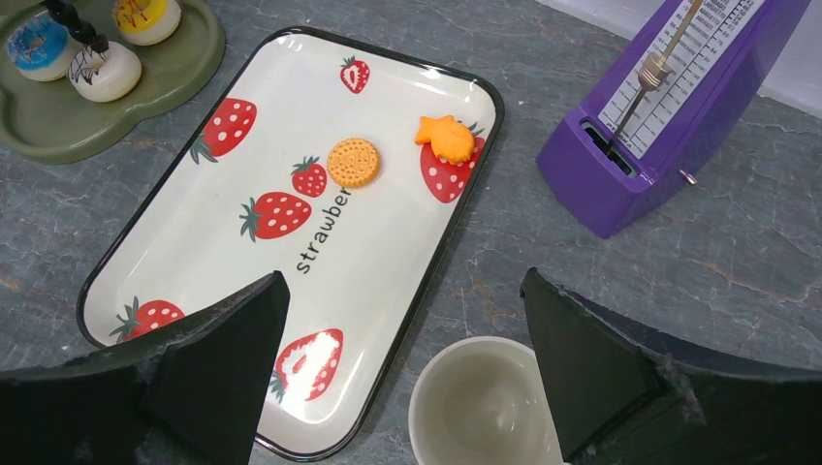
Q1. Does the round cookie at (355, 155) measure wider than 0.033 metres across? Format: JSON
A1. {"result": true}

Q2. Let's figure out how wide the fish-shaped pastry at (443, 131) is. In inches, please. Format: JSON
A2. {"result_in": 1.4}

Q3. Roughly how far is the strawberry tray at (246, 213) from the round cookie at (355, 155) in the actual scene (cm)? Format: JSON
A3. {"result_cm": 11.1}

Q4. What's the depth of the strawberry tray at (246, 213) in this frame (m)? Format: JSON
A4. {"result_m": 0.376}

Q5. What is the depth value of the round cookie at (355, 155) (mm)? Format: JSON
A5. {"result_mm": 376}

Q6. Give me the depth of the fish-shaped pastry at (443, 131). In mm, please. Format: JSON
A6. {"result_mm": 369}

